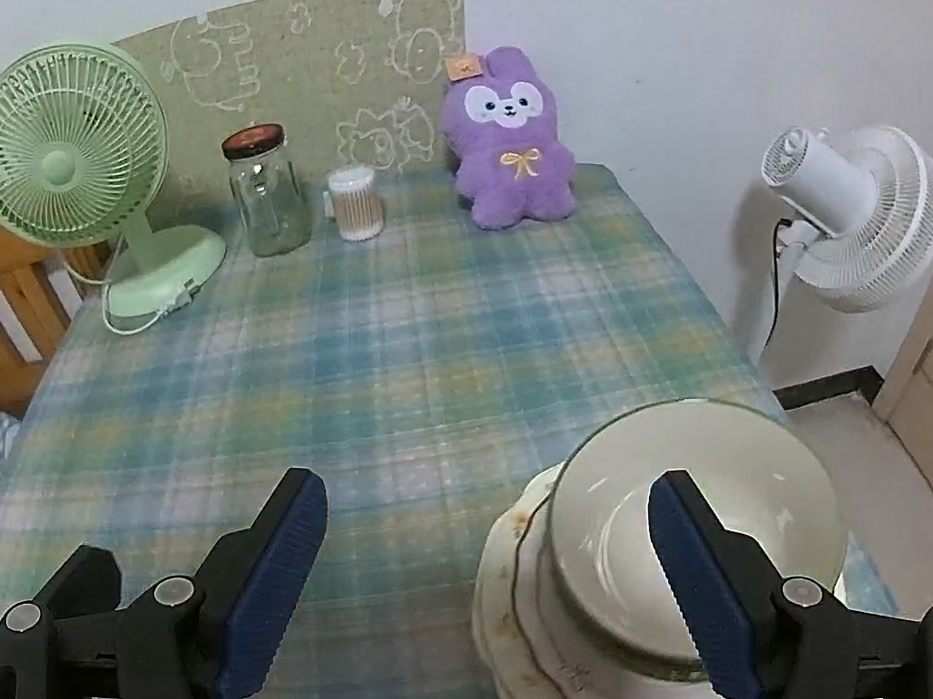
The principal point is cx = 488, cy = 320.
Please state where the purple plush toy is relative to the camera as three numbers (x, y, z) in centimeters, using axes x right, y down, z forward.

(1.3, -23.6, 58.7)

